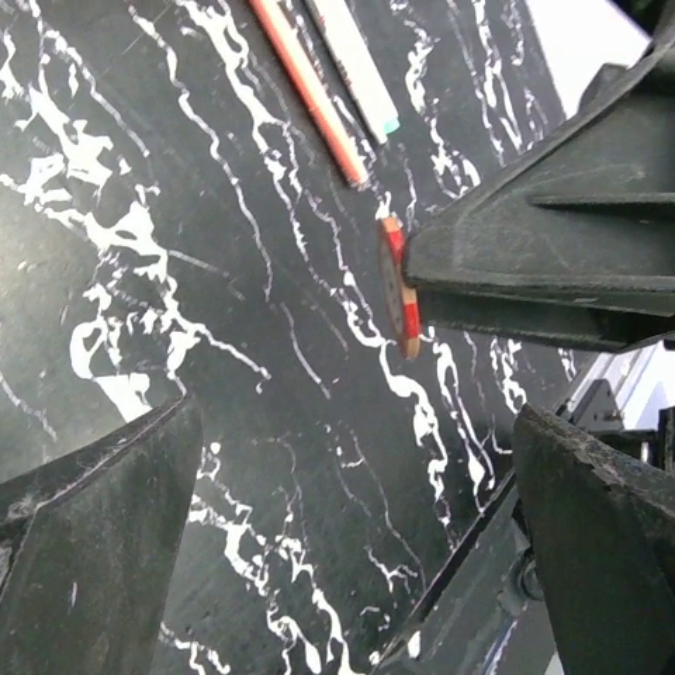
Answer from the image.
**Question:** Which way is the thin red pen @ 308,92, left or right of the gripper jaws?
**Answer:** left

**Question:** Is the gripper pointing at the green-tipped pen @ 353,63 tightly enough, meaning within 0.97 inches? True or false?
**Answer:** False

**Question:** What is the depth value of the green-tipped pen @ 353,63 in inches? Digits only.
**Answer:** 13.9

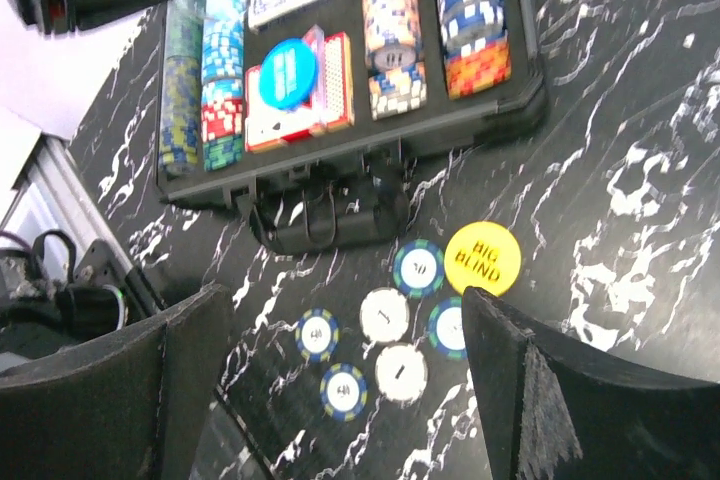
**Question:** Which way is the open black case @ 462,115, left or right of the gripper jaws?
**Answer:** right

**Question:** What is the depth value of the open black case @ 462,115 in inches? Digits only.
**Answer:** 10.2

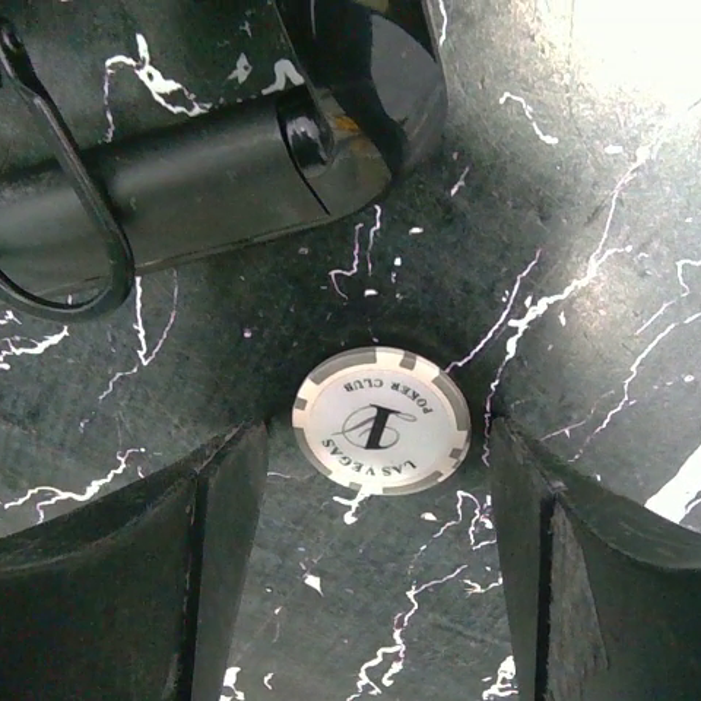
**Question:** What is the depth value of the grey-and-white chip @ 381,419 in inches? Digits only.
**Answer:** 5.8

